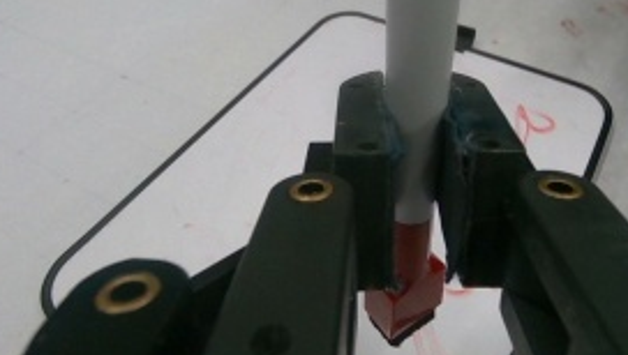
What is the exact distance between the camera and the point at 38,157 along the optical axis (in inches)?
9.56

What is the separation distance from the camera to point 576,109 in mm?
218

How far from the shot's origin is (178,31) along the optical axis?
0.29 meters

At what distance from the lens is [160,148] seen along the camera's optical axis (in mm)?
237

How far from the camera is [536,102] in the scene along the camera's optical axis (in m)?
0.22

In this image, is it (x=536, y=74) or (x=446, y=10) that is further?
(x=536, y=74)

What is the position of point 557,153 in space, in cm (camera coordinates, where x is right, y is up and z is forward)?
(10.5, 1.0, 20.4)

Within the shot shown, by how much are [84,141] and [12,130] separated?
0.04m

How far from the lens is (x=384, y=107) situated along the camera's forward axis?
0.09 m

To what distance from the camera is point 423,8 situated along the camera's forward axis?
7.9 centimetres

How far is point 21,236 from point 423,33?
0.20 metres

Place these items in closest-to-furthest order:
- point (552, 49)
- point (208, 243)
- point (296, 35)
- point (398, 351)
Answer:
1. point (398, 351)
2. point (208, 243)
3. point (552, 49)
4. point (296, 35)

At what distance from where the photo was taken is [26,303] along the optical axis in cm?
19.7

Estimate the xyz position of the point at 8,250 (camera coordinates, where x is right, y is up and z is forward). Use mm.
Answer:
(-117, -28, 213)

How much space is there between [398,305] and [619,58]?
0.22 meters

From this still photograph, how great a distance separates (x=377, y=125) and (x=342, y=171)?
0.01 m

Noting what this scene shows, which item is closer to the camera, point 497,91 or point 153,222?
point 153,222

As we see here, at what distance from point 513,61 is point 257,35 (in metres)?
0.14

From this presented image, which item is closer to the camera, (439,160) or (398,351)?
(439,160)

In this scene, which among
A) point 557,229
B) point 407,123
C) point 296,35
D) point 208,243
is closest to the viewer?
point 557,229

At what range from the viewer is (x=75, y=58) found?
28.7cm

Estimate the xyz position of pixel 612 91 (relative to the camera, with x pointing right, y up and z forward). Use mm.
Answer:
(147, 42, 227)

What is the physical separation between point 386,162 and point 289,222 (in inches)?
0.75
